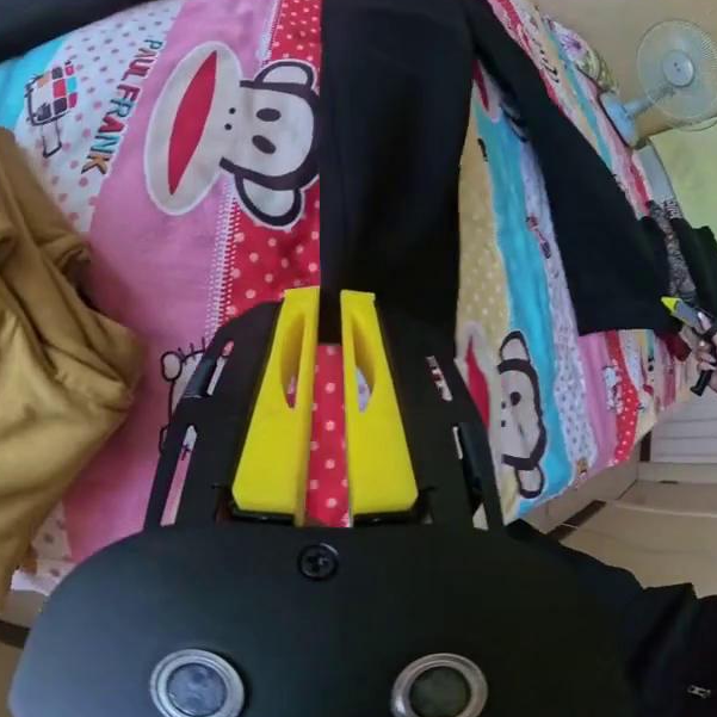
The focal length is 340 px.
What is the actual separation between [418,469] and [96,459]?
207mm

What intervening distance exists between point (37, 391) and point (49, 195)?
0.525ft

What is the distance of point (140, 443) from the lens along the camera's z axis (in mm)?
188

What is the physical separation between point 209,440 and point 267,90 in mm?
321

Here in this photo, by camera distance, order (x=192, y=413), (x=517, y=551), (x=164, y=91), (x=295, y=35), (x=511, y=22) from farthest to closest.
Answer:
(x=511, y=22) → (x=295, y=35) → (x=164, y=91) → (x=192, y=413) → (x=517, y=551)

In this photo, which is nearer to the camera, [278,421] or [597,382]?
[278,421]

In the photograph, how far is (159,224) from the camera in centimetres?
20.2

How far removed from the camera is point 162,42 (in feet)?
0.611

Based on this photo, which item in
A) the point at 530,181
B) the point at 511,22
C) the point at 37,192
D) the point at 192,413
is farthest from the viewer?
the point at 511,22

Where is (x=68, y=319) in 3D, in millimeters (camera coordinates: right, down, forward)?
(-141, -13, 127)

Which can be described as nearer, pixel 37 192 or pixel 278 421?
pixel 278 421

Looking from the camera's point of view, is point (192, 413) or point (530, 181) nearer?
point (192, 413)

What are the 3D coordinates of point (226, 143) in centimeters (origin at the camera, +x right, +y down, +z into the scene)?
(-10.8, -17.3, 22.5)

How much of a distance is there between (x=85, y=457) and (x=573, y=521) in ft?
6.527

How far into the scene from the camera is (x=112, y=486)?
17.6 centimetres

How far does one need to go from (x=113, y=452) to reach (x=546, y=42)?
139.9 centimetres

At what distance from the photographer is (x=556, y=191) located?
428 millimetres

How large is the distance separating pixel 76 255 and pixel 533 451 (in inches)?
17.70

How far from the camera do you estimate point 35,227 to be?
4.85 inches

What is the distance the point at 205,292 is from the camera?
0.221 meters

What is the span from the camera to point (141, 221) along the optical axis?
0.641 feet

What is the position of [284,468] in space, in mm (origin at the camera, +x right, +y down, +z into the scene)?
(-16, 24, 71)

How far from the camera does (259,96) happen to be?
23.9 cm
